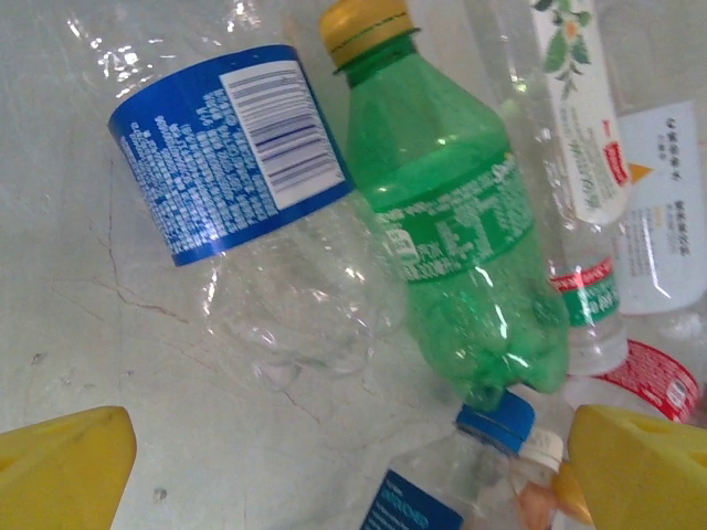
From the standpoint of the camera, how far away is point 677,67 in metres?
0.224

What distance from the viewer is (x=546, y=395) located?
0.258m

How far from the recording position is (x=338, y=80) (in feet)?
0.574

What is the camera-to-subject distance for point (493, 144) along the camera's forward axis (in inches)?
5.44

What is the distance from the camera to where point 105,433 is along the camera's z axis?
0.271 feet

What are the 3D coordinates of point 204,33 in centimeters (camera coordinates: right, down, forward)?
(-4.9, -7.9, 14.7)

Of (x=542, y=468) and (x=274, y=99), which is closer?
(x=274, y=99)

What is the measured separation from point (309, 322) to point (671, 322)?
0.293 meters

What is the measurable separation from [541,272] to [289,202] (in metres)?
0.104

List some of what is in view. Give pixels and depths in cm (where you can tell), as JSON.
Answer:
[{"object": "white-labelled bottle", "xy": [580, 166], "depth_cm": 16.4}, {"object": "green bottle", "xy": [458, 243], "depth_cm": 14.0}, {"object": "blue-capped bottle", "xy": [464, 475], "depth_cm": 16.9}, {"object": "table", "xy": [66, 276], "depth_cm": 12.8}, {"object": "crumpled clear bottle", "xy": [238, 199]}]

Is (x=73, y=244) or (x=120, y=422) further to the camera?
(x=73, y=244)

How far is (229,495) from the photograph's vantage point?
0.158 metres

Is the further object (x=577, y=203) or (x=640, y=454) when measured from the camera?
(x=577, y=203)

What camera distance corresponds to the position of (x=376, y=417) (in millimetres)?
193

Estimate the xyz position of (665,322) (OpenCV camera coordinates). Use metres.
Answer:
(0.219, 0.039, 0.295)

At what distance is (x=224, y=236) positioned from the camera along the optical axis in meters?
0.104

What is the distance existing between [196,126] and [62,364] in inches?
3.37
